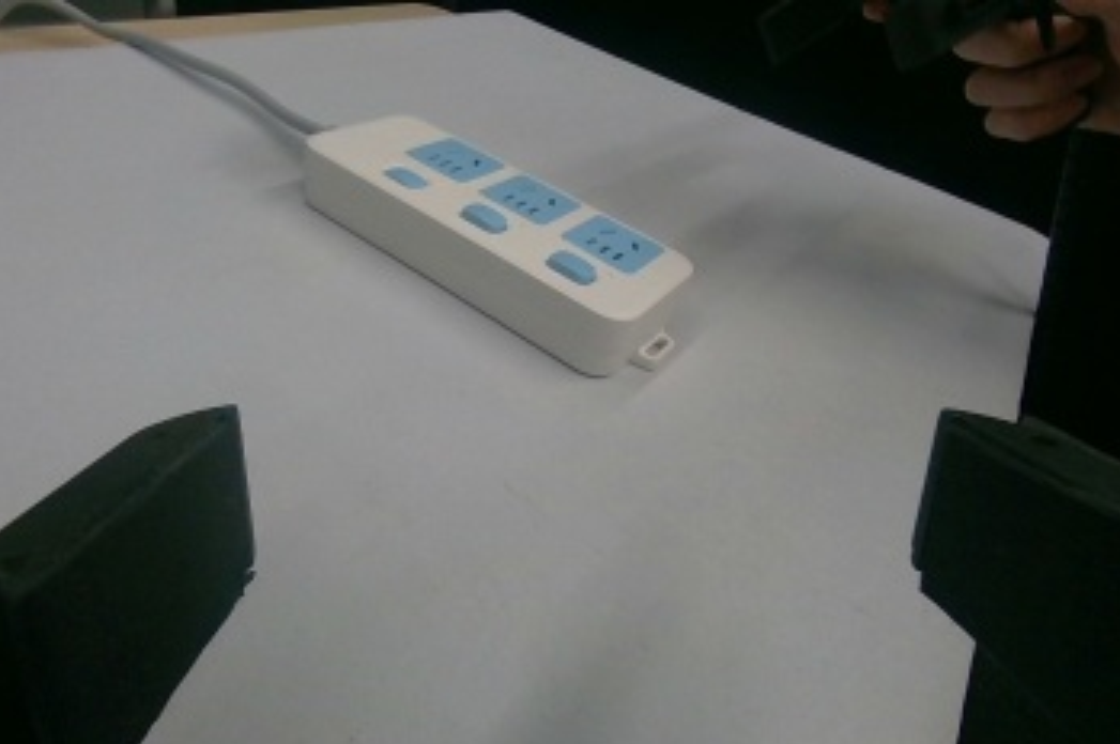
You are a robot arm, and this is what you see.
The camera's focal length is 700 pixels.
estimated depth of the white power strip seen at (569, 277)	25.7 cm
